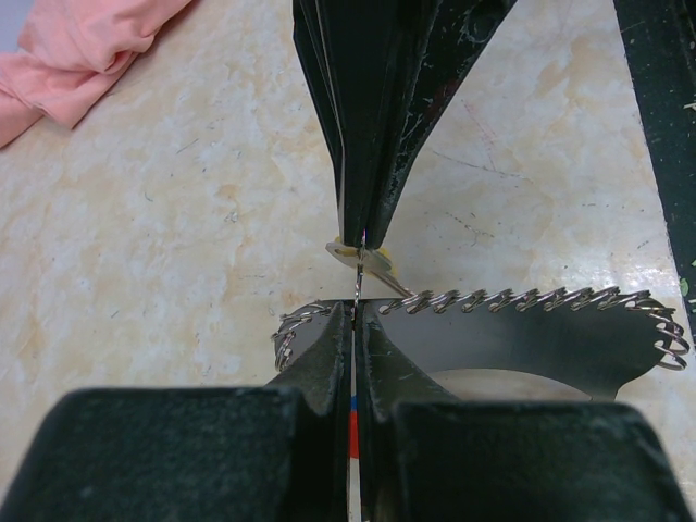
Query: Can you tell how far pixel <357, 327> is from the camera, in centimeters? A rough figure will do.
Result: 12 centimeters
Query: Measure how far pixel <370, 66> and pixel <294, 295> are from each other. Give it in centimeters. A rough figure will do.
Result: 19 centimeters
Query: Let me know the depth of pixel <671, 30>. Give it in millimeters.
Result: 263 millimeters
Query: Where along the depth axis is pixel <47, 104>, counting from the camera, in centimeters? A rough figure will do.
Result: 43 centimeters
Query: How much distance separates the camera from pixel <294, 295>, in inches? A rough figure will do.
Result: 11 inches
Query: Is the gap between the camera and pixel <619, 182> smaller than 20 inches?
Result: Yes
